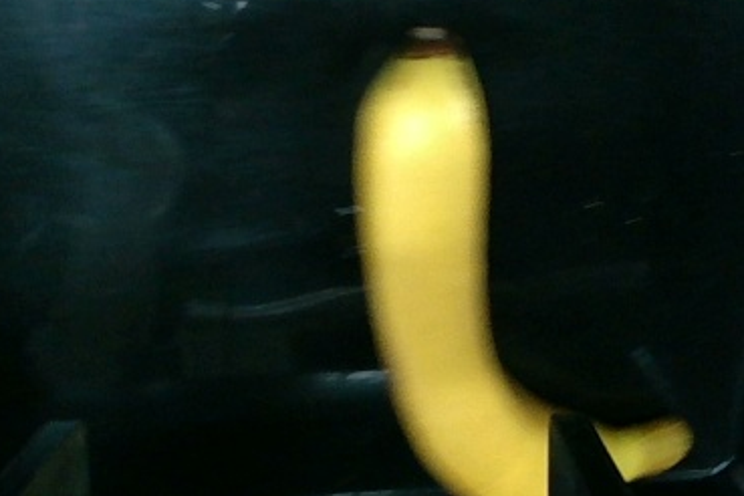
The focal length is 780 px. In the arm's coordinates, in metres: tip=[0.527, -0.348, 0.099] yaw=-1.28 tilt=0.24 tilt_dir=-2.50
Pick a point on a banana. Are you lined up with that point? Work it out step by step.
Banana: at (474, 424)
Where the gripper would land: (313, 225)
Offset right in the image ≈ 0.050 m
Offset up in the image ≈ -0.058 m
Image right, in the arm's axes = (cos(yaw), sin(yaw)) = (cos(-1.28), sin(-1.28)) = (0.287, -0.958)
Image up, in the arm's axes = (-sin(yaw), cos(yaw)) = (0.958, 0.287)
Move = offset right × image right + offset up × image up = 0.050 × (0.287, -0.958) + (-0.058) × (0.958, 0.287) = (-0.041, -0.065) m
Target = tip + move = (0.527, -0.348) + (-0.041, -0.065) = (0.486, -0.413) m
Distance to move = √((-0.041)² + (-0.065)²) = 0.077 m
Lined up (within 0.02 m)? 0.077 ≥ 0.02, so no
